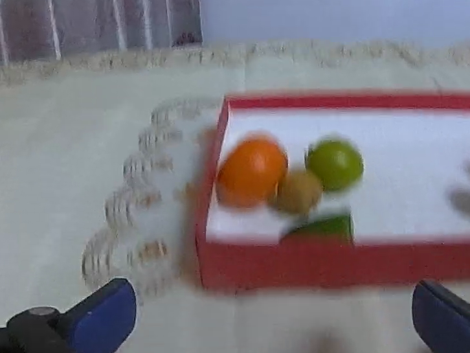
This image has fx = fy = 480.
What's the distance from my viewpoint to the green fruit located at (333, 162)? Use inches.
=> I'd estimate 11.6in.
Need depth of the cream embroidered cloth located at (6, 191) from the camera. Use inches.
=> 12.5in.
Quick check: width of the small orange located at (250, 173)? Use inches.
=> Probably around 1.3in.
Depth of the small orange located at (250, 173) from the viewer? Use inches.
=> Roughly 10.8in from the viewpoint.
